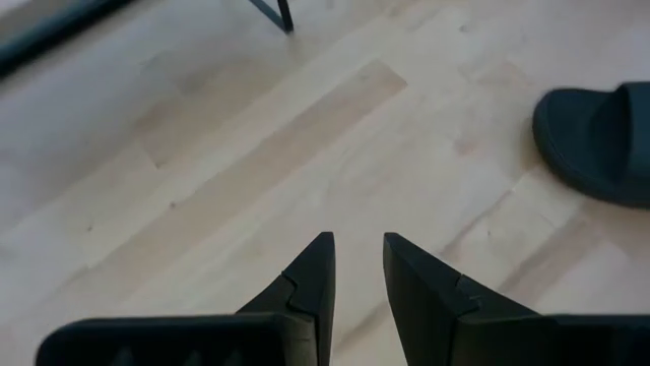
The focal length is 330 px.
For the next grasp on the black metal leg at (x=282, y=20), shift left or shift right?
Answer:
Left
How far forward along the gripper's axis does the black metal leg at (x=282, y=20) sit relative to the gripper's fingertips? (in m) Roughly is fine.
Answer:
0.34 m
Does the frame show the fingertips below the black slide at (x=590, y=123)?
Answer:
Yes
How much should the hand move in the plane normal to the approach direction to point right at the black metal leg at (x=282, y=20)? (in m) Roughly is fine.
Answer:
0.07 m to the left, then 0.11 m up
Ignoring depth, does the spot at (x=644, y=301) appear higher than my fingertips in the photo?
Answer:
No
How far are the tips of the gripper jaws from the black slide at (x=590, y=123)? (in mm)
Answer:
286 mm
